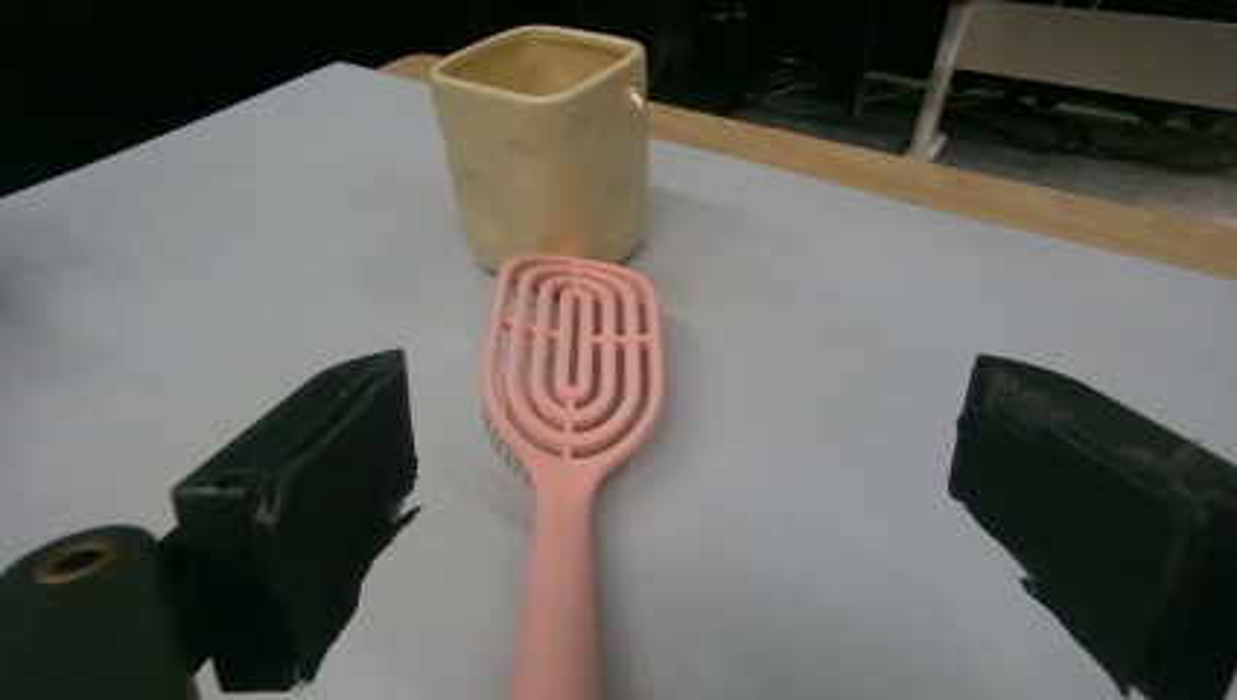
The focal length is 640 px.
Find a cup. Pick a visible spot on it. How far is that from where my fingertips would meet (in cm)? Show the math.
Where the fingertips would meet: at (667, 386), depth ≈ 11.2 cm
Cup: at (547, 144), depth ≈ 27.2 cm
Ahead = object depth - fingertip depth = 27.2 - 11.2 = 16.0 cm
Right of the fingertips ≈ -3.9 cm
Down from the fingertips ≈ -9.4 cm
Total distance = √(ahead² + right² + down²) = √(16.0² + (-3.9)² + (-9.4)²) = 19.0 cm
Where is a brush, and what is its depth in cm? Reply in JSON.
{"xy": [576, 363], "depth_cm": 26.3}
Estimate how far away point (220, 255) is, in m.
0.388
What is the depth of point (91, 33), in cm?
66.4
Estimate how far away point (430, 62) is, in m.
0.666
